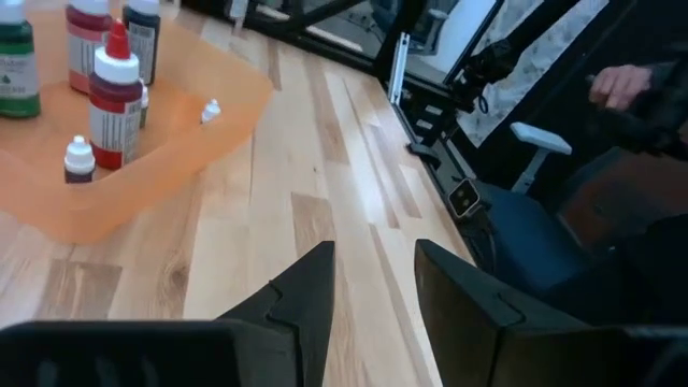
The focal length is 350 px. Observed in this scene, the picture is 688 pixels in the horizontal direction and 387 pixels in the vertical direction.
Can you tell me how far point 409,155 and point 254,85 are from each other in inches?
10.87

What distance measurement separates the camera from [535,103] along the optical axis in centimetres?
224.7

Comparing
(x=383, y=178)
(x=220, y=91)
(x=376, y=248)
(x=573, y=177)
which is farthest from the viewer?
(x=573, y=177)

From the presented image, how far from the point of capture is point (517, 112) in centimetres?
239.8

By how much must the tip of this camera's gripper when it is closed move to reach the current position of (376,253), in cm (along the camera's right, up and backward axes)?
(2.2, -4.1, -26.2)

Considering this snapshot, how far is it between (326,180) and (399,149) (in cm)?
19.4

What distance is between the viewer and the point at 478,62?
83.5cm

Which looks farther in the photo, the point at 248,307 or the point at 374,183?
the point at 374,183

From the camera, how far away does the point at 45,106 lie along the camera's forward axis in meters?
0.318

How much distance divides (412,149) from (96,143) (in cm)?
43.9

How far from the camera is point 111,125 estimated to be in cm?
26.9

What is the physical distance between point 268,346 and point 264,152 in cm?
38.4

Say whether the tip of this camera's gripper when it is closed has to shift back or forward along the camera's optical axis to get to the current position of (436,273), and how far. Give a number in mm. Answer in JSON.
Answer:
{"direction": "back", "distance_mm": 25}

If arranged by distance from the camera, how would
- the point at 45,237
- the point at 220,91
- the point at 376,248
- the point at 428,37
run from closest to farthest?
1. the point at 45,237
2. the point at 376,248
3. the point at 220,91
4. the point at 428,37

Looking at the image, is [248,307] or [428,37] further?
[428,37]

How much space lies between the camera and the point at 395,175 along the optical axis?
1.665ft

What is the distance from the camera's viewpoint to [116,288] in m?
0.234

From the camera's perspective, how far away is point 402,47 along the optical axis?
2.423 ft

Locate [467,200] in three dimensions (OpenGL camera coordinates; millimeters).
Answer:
(163, -5, -470)

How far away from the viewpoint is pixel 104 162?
0.962 feet

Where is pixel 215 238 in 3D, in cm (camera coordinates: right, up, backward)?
(-11.2, -3.5, -29.7)

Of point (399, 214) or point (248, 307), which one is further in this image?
point (399, 214)

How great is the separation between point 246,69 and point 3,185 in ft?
0.829

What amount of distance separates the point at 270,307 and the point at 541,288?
1.145 meters

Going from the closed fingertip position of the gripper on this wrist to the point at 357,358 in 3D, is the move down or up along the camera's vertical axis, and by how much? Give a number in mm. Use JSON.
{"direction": "down", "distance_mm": 108}

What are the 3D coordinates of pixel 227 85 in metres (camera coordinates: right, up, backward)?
(-0.144, 0.135, -0.420)

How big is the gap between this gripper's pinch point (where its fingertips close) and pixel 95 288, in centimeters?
21.6
